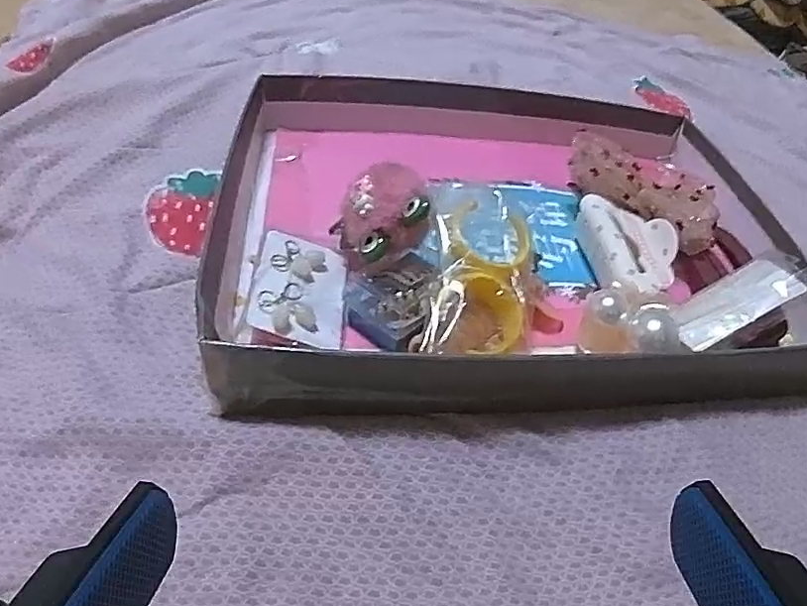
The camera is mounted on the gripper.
Input: Looking at a transparency of this image from the side where it reads correctly, is the shallow dark box near [252, 378] to the right or left?
Output: left
Input: After a quarter turn to the right, which edge would the shallow dark box near [252, 378] be closer to, the bottom or top?
Output: top
